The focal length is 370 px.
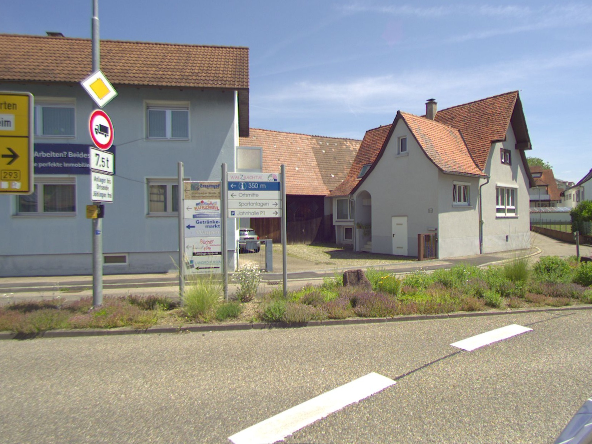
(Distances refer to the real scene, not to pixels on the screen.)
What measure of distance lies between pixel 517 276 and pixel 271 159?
23.1 metres

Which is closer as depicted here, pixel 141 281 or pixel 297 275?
pixel 141 281

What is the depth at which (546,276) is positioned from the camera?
23.6 ft

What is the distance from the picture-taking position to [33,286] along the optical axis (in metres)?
11.0

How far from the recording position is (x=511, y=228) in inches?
857

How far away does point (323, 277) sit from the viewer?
12.7 m

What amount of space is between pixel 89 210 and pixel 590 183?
76.2m

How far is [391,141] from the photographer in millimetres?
19846

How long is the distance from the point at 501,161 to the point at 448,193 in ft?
19.7

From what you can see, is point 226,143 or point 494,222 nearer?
point 226,143

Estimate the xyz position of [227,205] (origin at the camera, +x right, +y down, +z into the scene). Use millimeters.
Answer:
(-1146, -265, 6222)

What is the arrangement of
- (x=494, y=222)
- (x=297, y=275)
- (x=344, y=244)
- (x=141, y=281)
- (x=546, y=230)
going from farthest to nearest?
(x=546, y=230) → (x=344, y=244) → (x=494, y=222) → (x=297, y=275) → (x=141, y=281)

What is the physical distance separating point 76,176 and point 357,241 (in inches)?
588

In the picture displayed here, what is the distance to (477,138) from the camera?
21180 millimetres

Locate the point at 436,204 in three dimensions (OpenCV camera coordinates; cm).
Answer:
(677, -84, 1749)

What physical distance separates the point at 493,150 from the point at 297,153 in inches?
584

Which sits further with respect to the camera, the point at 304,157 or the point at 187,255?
the point at 304,157

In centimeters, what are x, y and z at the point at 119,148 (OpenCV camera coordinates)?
(-610, -245, 1285)

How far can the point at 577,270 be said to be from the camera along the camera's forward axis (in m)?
7.81

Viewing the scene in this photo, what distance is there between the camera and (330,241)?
29050mm

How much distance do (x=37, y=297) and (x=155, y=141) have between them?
5952 millimetres

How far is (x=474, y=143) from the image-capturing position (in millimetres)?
21138

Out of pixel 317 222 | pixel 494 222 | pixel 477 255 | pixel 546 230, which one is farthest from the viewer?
pixel 546 230
